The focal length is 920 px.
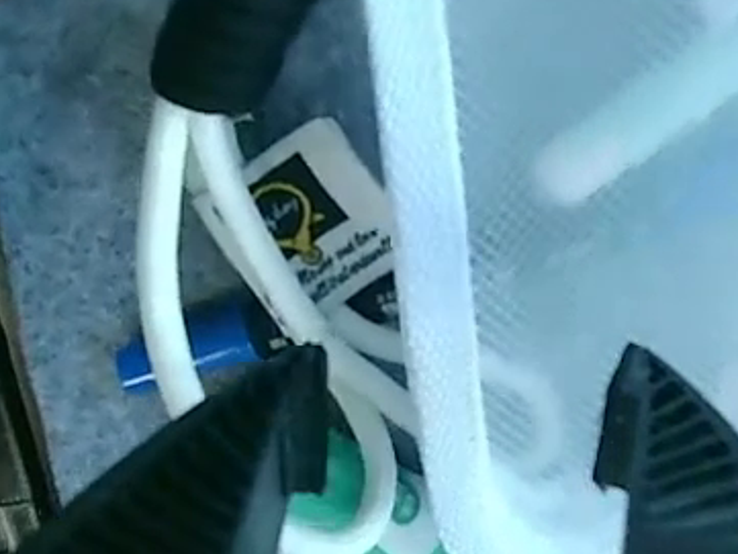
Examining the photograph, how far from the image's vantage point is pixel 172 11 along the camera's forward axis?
143 mm

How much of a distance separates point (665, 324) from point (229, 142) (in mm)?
86

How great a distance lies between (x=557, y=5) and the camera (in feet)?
0.497

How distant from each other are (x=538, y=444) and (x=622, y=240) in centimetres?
4.3

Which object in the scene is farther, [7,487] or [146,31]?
[7,487]

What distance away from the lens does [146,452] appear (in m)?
0.106

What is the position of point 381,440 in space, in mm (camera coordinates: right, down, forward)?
(2, 29, 169)

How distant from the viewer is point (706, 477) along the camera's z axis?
10.0 cm

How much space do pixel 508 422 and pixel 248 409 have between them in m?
0.075

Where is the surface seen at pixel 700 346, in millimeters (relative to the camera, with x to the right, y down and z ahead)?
(62, 13, 172)

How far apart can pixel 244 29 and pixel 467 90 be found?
0.041 metres

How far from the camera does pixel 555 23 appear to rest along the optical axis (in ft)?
0.500

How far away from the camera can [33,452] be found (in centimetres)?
17.9

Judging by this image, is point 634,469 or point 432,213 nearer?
point 634,469

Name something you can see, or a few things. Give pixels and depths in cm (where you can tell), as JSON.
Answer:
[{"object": "blue plastic pen", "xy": [225, 340], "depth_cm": 16.3}, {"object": "translucent white mesh pouch", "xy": [736, 13]}]

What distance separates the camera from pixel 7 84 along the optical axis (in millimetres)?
157

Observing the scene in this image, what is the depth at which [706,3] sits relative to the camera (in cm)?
15.0

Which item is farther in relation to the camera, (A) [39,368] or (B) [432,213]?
(A) [39,368]
